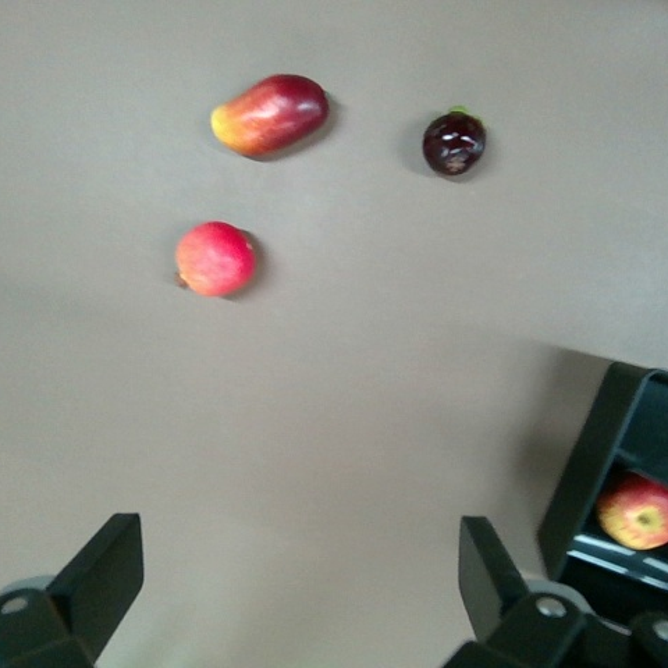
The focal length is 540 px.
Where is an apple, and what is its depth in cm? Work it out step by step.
Location: (640, 511)
Endpoints: (623, 545), (655, 480)
Size in pixels = sqrt((655 - 623)^2 + (545 - 480)^2) = 72 px
Physical size ≈ 7.2 cm
Distance from the camera = focal length * physical size / size in pixels = 540 * 7.2 / 72 = 54.0 cm
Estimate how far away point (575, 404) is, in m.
0.58
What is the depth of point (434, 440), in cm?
60.3
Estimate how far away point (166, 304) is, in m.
0.63
